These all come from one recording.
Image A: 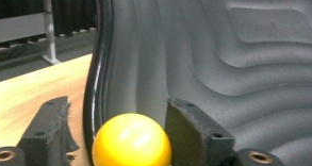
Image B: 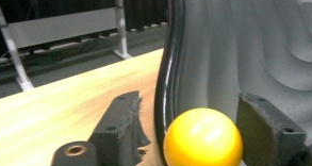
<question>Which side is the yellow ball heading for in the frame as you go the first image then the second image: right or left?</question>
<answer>right</answer>
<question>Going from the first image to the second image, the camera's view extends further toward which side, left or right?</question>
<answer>left</answer>
